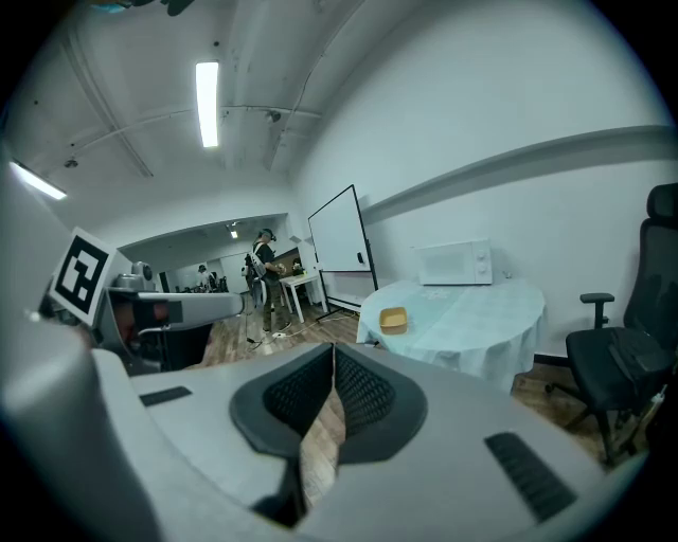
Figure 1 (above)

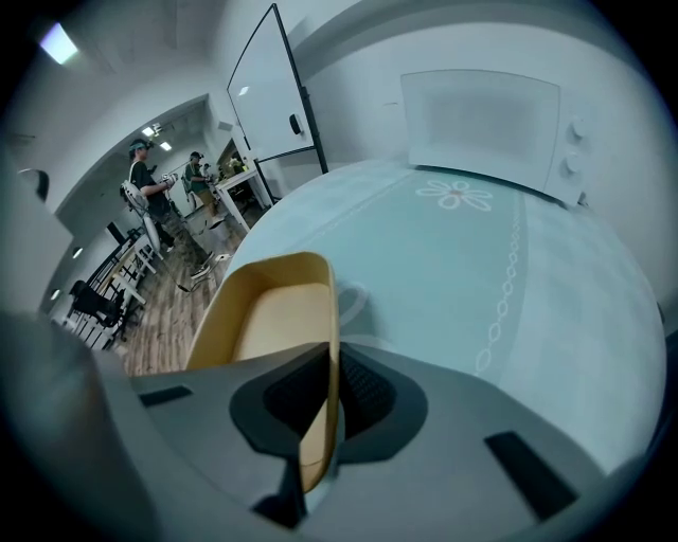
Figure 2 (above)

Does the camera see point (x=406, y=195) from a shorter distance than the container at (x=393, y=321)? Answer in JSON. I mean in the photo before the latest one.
{"result": false}
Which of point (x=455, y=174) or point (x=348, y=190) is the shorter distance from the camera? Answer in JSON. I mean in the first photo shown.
{"result": "point (x=455, y=174)"}
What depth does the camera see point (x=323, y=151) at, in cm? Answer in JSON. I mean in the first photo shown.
{"result_cm": 192.8}
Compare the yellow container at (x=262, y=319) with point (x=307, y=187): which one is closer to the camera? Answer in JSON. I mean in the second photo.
{"result": "yellow container at (x=262, y=319)"}
